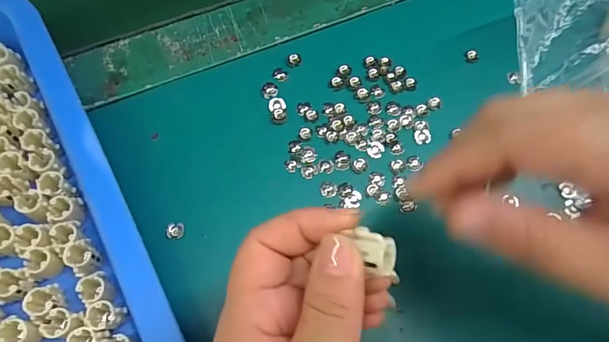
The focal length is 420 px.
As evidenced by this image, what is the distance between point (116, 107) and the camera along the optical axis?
0.283m

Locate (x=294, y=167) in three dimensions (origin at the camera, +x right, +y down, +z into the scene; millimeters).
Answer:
(-7, -2, 271)

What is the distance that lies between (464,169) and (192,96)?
20.0 centimetres

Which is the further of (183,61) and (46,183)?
(183,61)

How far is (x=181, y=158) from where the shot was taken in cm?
27.1

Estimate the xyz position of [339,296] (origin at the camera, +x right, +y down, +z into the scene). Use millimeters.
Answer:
(12, 43, 143)

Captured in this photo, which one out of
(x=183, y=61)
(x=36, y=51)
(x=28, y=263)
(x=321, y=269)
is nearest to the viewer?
(x=321, y=269)

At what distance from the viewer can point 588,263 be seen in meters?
0.134

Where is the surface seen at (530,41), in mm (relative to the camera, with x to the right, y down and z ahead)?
(139, -80, 256)

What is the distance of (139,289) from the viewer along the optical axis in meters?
0.205

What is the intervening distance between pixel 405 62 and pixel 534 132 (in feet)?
0.589

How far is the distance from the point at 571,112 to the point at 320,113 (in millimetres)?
170

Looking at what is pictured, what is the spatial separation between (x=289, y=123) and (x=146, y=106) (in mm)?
98

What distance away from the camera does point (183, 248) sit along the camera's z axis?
24.9cm

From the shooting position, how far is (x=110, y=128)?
275mm

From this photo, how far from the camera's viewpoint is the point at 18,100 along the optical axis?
25.8 cm

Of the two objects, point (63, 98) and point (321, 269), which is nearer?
point (321, 269)

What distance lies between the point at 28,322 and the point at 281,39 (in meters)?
0.233

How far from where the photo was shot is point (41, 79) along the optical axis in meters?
0.246

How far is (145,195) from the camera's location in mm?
259

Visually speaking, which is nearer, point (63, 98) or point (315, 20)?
point (63, 98)

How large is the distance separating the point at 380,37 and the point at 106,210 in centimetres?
22.0

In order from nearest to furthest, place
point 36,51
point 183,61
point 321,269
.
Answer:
point 321,269 < point 36,51 < point 183,61
